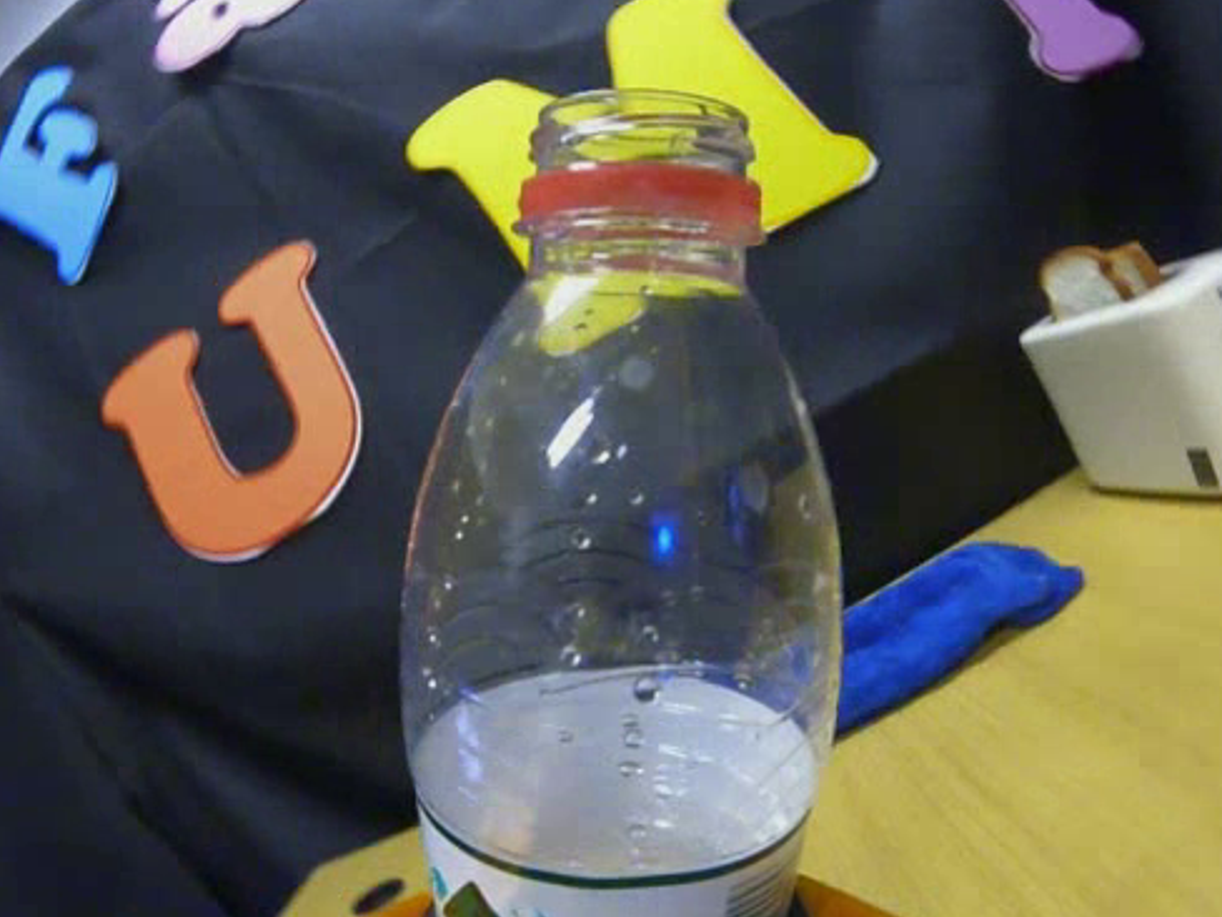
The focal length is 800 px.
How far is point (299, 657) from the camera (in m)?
0.668
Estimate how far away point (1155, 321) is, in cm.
36.6
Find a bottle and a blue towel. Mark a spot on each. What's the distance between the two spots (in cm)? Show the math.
Bottle: pixel (624, 542), depth ≈ 8.6 cm
Blue towel: pixel (990, 587), depth ≈ 43.3 cm
Offset across the image ≈ 22.0 cm
Depth offset = 43.3 − 8.6 = 34.7 cm
Total distance = √(offset across the image² + depth offset²) = √(22.0² + 34.7²) = 41.1 cm
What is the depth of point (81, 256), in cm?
62.8
